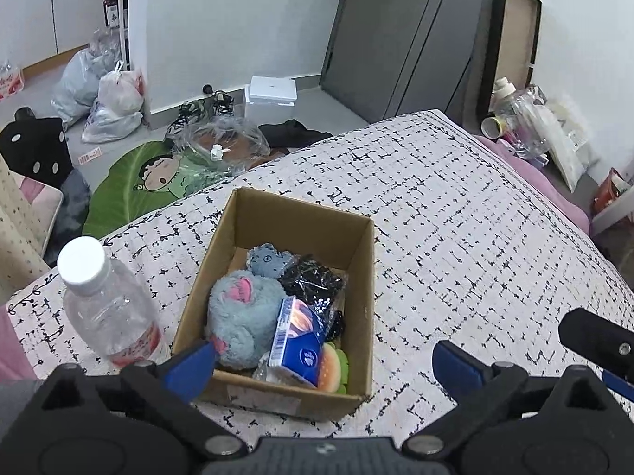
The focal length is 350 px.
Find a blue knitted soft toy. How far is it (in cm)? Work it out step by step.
Location: (244, 304)
Edge pixels: (208, 310), (274, 330)
Apparent size = √((274 − 208)² + (330 − 310)²) = 69 px
Physical size ≈ 6.1 cm
Distance from the camera = focal length × physical size / apparent size = 350 × 6.1 / 69 = 30.9 cm
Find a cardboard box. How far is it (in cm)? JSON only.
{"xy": [340, 239], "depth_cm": 38.8}
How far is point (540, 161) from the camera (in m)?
0.78
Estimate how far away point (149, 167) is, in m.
1.07
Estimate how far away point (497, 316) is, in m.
0.42
